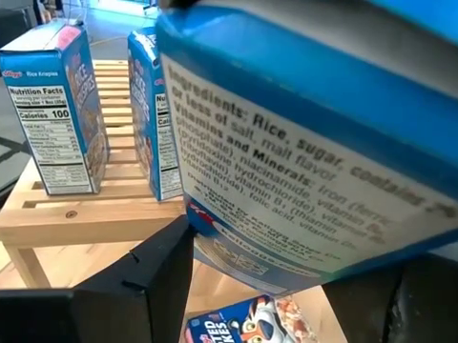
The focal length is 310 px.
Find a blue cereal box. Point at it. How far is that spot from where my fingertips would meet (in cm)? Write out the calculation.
Where the fingertips would meet: at (250, 228), depth ≈ 11.0 cm
Blue cereal box: at (45, 63), depth ≈ 19.7 cm
Forward = object depth − fingertip depth = 19.7 − 11.0 = 8.7 cm
Right of the fingertips ≈ -12.3 cm
Down from the fingertips ≈ -9.1 cm
Total distance = √(forward² + right² + down²) = √(8.7² + (-12.3)² + (-9.1)²) = 17.6 cm
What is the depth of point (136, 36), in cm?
23.4
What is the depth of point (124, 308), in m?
0.051
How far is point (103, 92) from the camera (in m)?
0.434
